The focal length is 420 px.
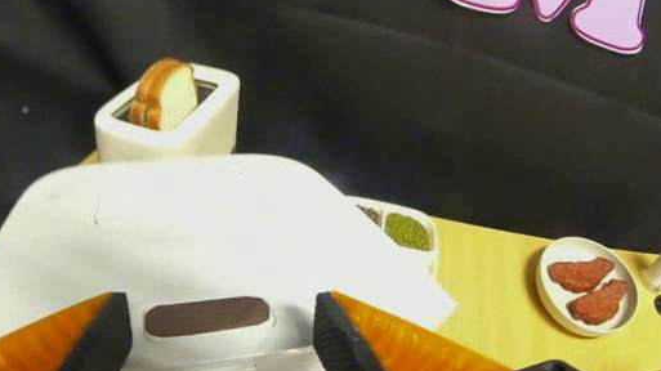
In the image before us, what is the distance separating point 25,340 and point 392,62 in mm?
541

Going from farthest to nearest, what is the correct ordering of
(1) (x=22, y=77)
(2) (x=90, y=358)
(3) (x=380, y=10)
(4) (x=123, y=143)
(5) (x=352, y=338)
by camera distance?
1. (1) (x=22, y=77)
2. (3) (x=380, y=10)
3. (4) (x=123, y=143)
4. (5) (x=352, y=338)
5. (2) (x=90, y=358)

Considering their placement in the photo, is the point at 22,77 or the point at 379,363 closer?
the point at 379,363

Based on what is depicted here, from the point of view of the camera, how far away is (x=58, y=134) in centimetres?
63.5

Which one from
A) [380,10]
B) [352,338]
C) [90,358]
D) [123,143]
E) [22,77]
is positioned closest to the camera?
[90,358]

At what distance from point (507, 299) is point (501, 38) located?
1.285ft

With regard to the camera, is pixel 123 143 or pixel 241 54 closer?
pixel 123 143

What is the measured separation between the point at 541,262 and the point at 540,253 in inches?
2.44

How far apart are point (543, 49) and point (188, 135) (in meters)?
0.498

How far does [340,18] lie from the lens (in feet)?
1.662

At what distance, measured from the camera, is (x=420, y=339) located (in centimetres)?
12.9

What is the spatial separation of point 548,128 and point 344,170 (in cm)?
33.7

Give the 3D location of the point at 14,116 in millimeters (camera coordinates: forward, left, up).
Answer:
(608, 596, 136)

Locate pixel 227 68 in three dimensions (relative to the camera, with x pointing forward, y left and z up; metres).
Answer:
(0.557, 0.144, 0.190)

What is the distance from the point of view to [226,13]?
50.3cm

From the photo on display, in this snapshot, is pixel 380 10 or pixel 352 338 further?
pixel 380 10

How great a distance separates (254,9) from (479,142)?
40.0cm

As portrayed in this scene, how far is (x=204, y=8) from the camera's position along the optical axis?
19.59 inches

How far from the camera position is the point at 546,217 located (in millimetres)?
672

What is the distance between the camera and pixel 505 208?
2.223 feet

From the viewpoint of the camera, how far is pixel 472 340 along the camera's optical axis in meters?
0.440

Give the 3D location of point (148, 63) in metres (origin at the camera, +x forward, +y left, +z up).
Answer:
(0.550, 0.269, 0.208)

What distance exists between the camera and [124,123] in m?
0.393
